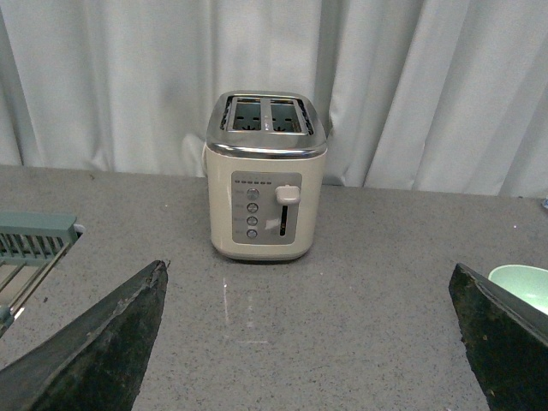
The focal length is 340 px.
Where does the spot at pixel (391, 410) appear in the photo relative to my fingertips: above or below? below
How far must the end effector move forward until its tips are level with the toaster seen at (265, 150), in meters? about 0.292 meters
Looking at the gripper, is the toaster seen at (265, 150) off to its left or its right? left
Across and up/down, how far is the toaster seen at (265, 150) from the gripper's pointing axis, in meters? 0.018 meters left / 0.068 meters down
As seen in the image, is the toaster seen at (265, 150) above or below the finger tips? above
